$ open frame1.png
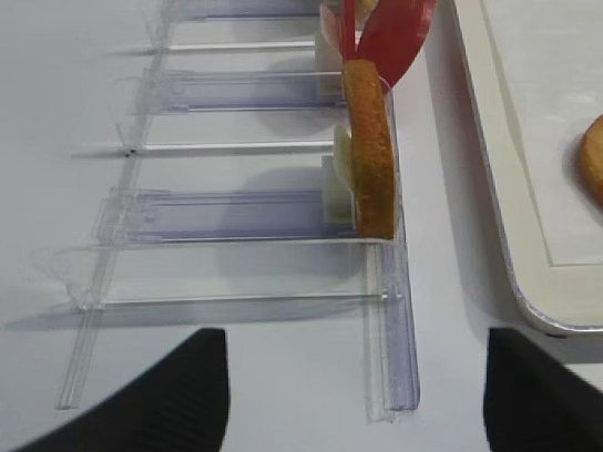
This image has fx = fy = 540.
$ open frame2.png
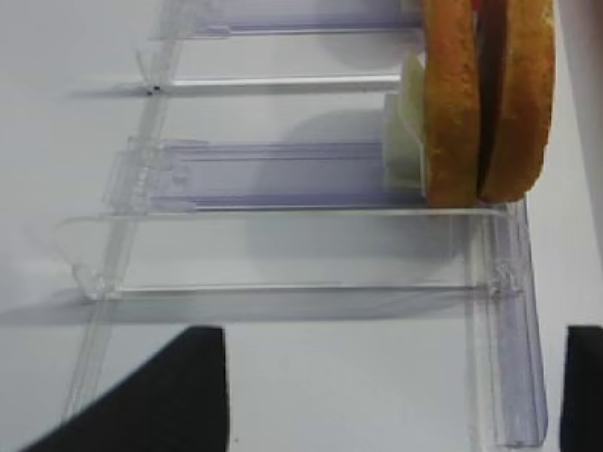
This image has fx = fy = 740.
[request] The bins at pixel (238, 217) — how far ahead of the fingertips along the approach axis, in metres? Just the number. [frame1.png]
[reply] 0.22
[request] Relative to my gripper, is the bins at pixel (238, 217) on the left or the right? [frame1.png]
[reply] left
